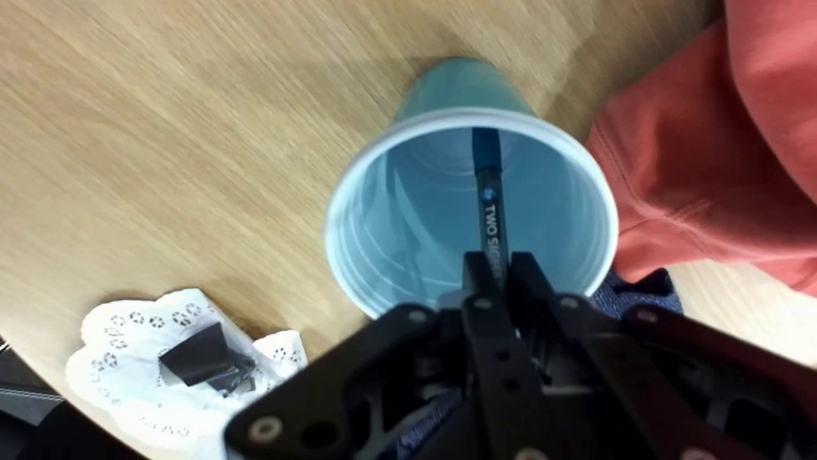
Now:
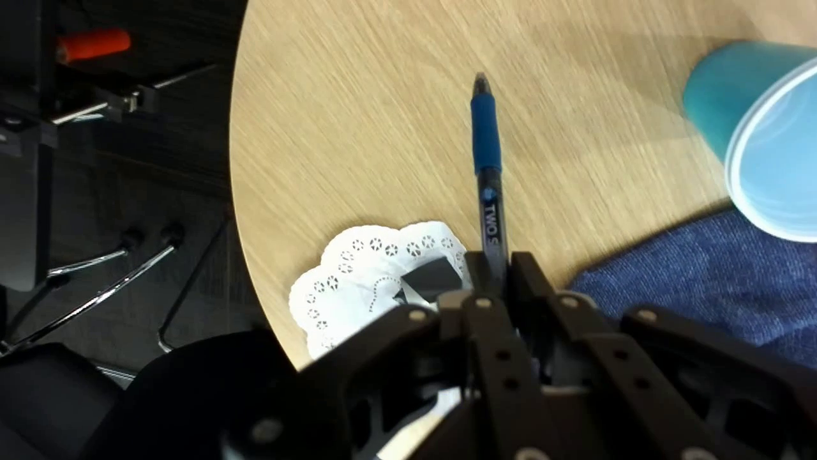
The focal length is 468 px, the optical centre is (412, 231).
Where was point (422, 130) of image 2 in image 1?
[128, 194]
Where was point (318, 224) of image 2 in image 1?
[65, 303]
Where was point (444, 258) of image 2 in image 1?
[218, 324]
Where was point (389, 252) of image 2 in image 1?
[155, 324]
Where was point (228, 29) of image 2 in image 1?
hidden
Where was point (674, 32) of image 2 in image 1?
[367, 55]
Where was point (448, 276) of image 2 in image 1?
[217, 349]
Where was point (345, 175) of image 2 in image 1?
[67, 251]
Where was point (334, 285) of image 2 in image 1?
[113, 362]
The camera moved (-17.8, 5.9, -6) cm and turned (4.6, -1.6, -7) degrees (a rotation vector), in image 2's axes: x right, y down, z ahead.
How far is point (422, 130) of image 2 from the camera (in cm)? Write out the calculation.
In image 1: (128, 194)
Lens distortion: small
Without the rotation = (128, 194) rotated by (-4.6, 1.6, 7) degrees = (151, 199)
Shift in x = 151 - 422 = -271 px
Pixels from centre = 151 - 412 = -261 px
Depth = (focal length * move right - pixels from centre * move ahead) / shift = (468 * (-17.8) - (-261) * (-6)) / (-271) = (-8330.4 - 1566) / (-271) = -9896.4 / (-271) = 36.5 cm
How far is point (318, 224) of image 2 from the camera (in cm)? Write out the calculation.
In image 1: (65, 303)
Lens distortion: small
Without the rotation = (65, 303) rotated by (-4.6, 1.6, 7) degrees = (73, 298)
Shift in x = 73 - 318 = -245 px
Pixels from centre = 73 - 412 = -339 px
Depth = (focal length * move right - pixels from centre * move ahead) / shift = (468 * (-17.8) - (-339) * (-6)) / (-245) = (-8330.4 - 2034) / (-245) = -10364.4 / (-245) = 42.3 cm
